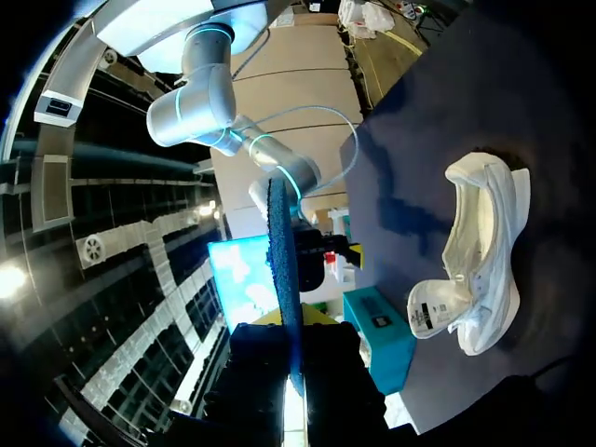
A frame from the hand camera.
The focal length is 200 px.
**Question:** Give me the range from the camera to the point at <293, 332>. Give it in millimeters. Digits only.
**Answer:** 77

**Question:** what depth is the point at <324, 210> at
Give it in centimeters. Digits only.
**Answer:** 200.7

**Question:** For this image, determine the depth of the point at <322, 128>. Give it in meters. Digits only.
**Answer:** 1.985

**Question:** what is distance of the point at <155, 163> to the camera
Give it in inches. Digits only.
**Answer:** 186.0

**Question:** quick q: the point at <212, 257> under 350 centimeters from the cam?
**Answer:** Yes.

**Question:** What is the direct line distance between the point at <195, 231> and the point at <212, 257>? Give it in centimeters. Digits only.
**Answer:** 581.1

